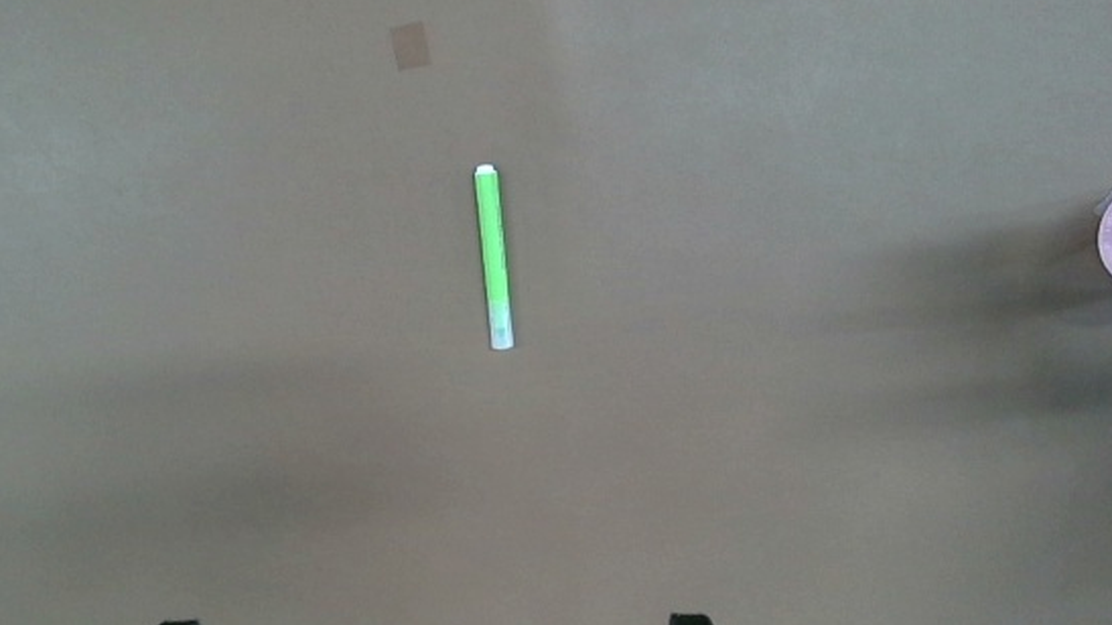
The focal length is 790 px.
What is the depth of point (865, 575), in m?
0.61
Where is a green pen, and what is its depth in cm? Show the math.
Location: (485, 177)
Edge pixels: (485, 165), (503, 350)
Apparent span = sqrt((503 - 485)**2 + (350 - 165)**2) = 186 px
Actual span ~ 13.5 cm
Depth = focal length * actual span / apparent span = 790 * 13.5 / 186 = 57.3 cm
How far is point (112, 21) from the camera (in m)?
0.55
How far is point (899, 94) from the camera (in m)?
0.55
